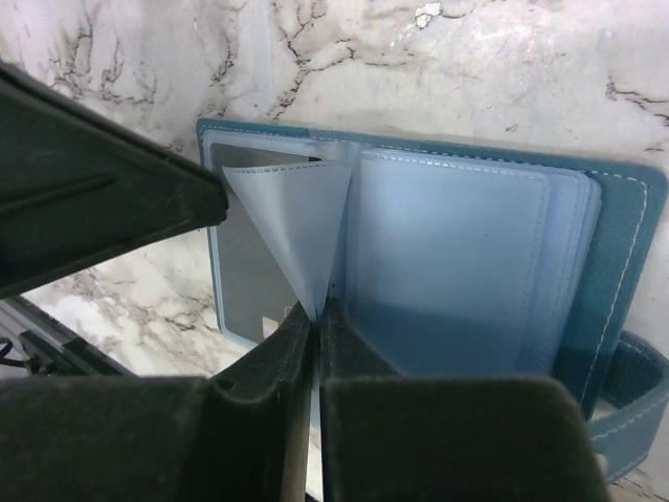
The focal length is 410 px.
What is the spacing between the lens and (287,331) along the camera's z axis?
0.107 m

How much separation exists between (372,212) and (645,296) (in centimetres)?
7.5

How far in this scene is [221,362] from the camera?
0.225 m

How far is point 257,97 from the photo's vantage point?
0.507 feet

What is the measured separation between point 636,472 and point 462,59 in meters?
0.123

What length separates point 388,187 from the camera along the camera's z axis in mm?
124

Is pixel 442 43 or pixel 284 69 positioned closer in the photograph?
pixel 442 43

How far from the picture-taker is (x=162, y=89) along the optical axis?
18.6 centimetres

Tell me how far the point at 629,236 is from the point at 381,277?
0.068 m

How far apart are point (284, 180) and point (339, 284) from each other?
0.136 feet

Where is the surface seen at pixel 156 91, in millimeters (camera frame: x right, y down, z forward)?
(-82, -74, 189)

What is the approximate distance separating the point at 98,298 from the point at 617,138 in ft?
1.055

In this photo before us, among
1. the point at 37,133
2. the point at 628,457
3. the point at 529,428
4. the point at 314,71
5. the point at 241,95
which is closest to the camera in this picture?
the point at 529,428

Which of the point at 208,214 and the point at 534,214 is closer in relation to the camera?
the point at 534,214

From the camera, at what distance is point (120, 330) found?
0.295 meters

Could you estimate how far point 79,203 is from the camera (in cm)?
12.5

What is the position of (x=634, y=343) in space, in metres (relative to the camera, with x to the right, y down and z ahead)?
(0.075, 0.023, 0.100)

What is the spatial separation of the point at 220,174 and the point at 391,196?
0.247 feet

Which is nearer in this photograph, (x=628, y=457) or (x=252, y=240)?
(x=628, y=457)

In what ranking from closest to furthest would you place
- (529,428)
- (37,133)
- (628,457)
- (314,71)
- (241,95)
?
(529,428)
(628,457)
(37,133)
(314,71)
(241,95)

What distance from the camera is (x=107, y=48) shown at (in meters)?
0.203

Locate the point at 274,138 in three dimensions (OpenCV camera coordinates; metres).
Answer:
(-0.021, -0.039, 0.144)

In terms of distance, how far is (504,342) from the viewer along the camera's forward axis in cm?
11.5
